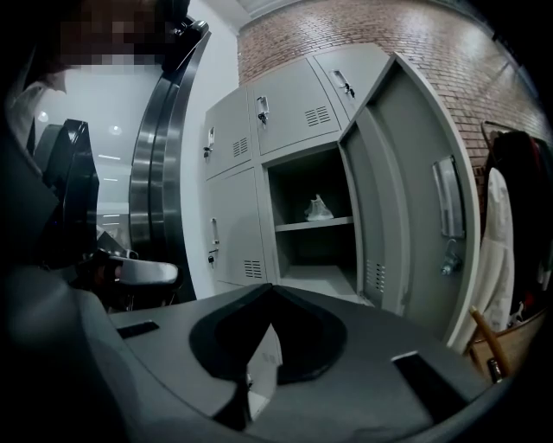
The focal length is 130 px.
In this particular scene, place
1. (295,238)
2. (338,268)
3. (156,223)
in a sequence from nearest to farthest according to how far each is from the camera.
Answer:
(156,223) → (338,268) → (295,238)

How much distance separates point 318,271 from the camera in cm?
52.3

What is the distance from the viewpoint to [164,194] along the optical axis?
41.1 centimetres

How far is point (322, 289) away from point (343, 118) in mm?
517

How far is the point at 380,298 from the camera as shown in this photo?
8.46 inches

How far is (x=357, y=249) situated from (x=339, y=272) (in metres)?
0.221

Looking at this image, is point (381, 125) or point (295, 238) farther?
point (295, 238)

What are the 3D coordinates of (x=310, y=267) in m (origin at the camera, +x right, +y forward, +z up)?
(0.165, 0.581, -0.221)

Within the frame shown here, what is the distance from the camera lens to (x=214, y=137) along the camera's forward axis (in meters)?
0.520

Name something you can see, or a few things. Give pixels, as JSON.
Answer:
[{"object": "grey locker", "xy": [315, 227]}, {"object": "white coat", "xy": [509, 239]}]

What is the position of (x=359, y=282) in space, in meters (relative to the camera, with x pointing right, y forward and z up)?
(0.225, 0.294, -0.165)

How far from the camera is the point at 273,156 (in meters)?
0.394

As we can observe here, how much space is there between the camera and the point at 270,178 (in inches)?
17.66

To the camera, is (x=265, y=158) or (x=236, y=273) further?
(x=236, y=273)

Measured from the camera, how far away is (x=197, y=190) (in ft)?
1.863

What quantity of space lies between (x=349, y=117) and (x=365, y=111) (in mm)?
154

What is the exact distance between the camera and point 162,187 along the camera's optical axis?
0.405 metres

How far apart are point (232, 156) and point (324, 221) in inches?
16.31
